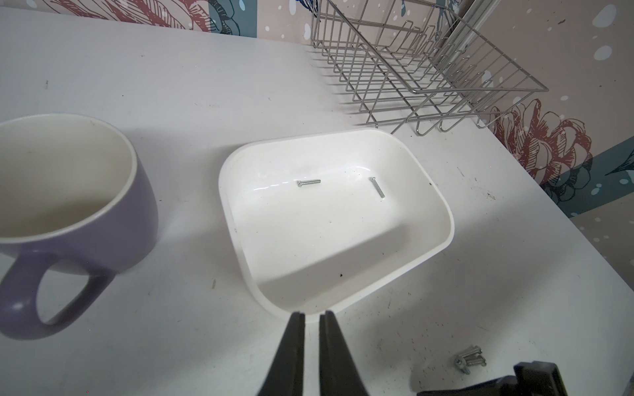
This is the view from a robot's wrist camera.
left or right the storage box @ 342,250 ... Right.
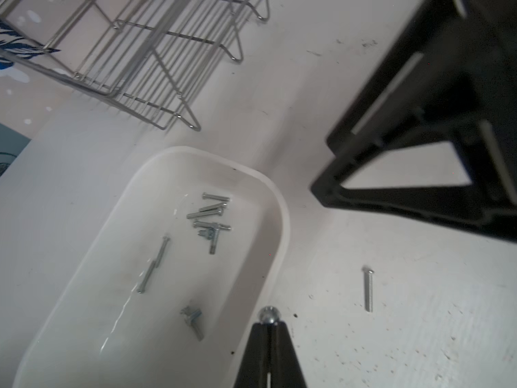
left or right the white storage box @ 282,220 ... Right.
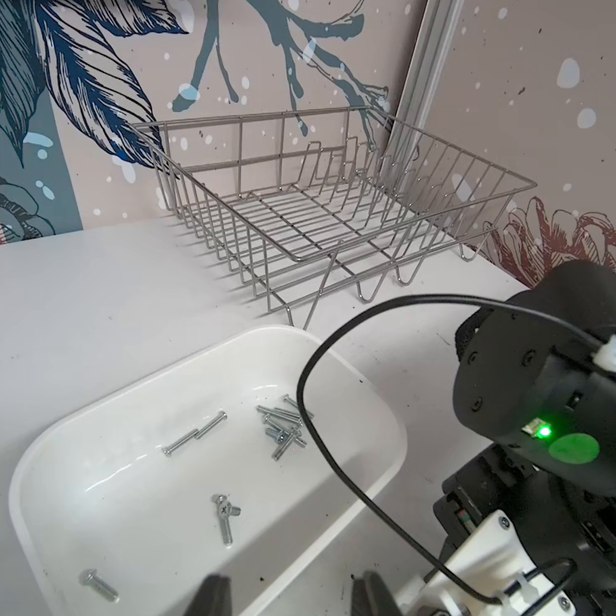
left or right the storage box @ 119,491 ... Left.
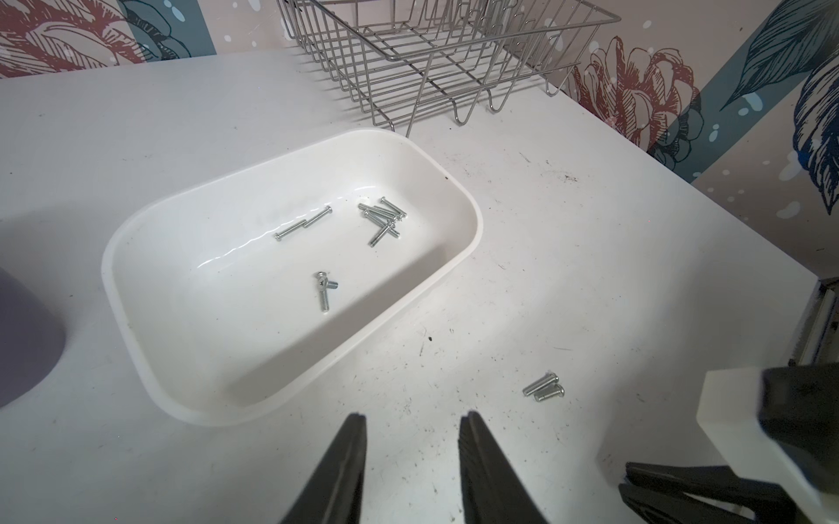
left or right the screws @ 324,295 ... Left.
